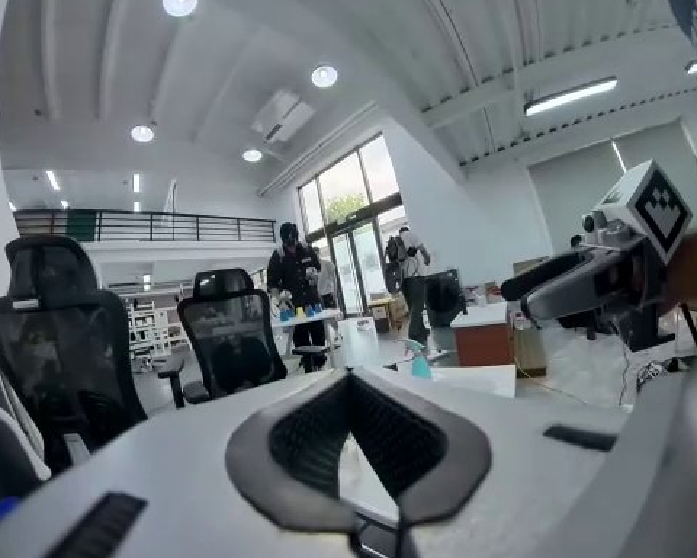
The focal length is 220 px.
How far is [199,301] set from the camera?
3.488 ft

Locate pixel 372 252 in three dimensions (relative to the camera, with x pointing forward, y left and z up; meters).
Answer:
(5.489, -0.608, 0.676)

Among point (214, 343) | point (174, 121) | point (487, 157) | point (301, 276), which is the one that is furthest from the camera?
point (174, 121)

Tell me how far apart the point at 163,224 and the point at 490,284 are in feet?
26.006

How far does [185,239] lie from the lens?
17.107 feet

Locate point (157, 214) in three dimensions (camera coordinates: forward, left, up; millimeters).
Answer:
(4609, 5144, 1655)

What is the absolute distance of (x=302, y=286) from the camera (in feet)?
6.962

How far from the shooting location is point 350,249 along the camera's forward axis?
5831 mm

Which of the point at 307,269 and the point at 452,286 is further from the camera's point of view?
the point at 452,286

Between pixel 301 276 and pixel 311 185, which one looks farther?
pixel 311 185

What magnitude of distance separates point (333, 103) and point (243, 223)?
446.5 centimetres

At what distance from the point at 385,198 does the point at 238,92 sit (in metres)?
4.420

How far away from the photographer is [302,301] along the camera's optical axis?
2117mm

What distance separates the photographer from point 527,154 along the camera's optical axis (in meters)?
2.887

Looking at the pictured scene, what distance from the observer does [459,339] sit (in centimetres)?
161.3

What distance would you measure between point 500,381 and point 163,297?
7.968 meters

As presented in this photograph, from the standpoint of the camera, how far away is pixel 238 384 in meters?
1.070

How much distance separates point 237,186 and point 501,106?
725.9cm

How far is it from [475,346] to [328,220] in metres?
5.409

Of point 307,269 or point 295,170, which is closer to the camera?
point 307,269

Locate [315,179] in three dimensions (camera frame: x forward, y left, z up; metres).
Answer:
(6.347, 1.013, 3.086)

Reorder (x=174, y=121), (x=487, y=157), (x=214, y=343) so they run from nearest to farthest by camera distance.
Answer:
(x=214, y=343)
(x=487, y=157)
(x=174, y=121)

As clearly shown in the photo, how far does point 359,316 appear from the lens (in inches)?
231.17
